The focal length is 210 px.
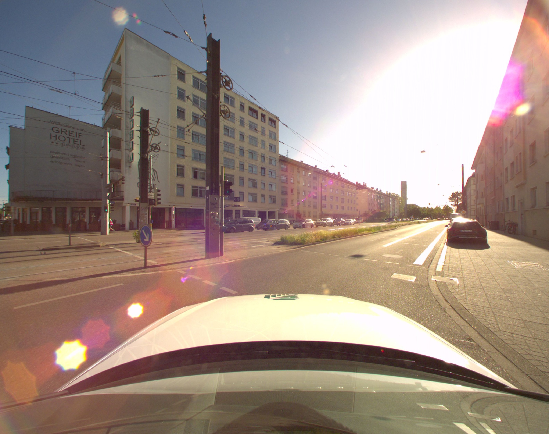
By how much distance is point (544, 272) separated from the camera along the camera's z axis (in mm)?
5549

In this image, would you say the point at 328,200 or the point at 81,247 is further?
the point at 328,200

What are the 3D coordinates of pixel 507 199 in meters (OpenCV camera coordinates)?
(24.45, -1.66, 21.89)

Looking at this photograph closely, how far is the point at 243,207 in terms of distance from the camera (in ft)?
121

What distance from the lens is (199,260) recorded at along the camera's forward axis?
6.87m

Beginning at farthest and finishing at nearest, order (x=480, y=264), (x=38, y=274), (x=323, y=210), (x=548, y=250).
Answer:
(x=323, y=210) → (x=548, y=250) → (x=480, y=264) → (x=38, y=274)

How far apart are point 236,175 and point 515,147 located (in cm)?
3455

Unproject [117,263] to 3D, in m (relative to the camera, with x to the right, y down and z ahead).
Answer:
(-5.02, 1.48, 6.39)

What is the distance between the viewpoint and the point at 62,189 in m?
29.1

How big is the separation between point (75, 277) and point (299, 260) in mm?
5987

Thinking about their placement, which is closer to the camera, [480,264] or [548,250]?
[480,264]

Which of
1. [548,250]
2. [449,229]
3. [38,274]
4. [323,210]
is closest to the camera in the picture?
[38,274]

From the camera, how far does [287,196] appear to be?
5010 cm

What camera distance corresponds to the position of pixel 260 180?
42366 millimetres

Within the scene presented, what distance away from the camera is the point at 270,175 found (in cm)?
4522

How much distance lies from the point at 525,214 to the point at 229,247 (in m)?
22.6

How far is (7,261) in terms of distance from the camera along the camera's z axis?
6.82m

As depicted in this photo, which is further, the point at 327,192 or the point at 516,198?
the point at 327,192

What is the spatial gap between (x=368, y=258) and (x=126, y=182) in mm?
28715

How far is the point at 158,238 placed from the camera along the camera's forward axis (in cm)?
1508

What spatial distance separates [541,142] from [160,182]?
36110 millimetres

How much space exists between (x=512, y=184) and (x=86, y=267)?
31402mm

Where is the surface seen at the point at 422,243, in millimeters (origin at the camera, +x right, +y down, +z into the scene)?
(8827, 1660, 12568)
